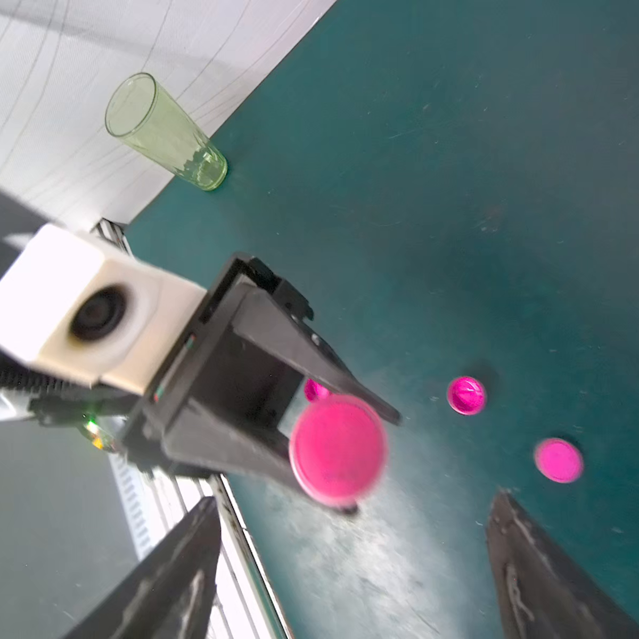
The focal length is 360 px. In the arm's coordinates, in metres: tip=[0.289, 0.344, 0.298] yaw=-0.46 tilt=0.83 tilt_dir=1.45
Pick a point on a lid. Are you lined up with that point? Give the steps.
Lid: at (338, 448)
Where the gripper would land if it went straight down: (449, 456)
Offset right in the picture ≈ -0.008 m
Offset up in the picture ≈ 0.015 m
Picture right, in the arm's axes = (cos(yaw), sin(yaw)) = (cos(-0.46), sin(-0.46)) = (0.896, -0.444)
Picture up, in the arm's axes = (-sin(yaw), cos(yaw)) = (0.444, 0.896)
Move = offset right · picture right + offset up · picture up = -0.008 · (0.896, -0.444) + 0.015 · (0.444, 0.896) = (-0.001, 0.017) m
Goal = tip + move = (0.289, 0.344) + (-0.001, 0.017) = (0.288, 0.361) m
Length of the move = √((-0.001)² + 0.017²) = 0.017 m
Lined up (within 0.02 m)? 0.017 < 0.02, so yes
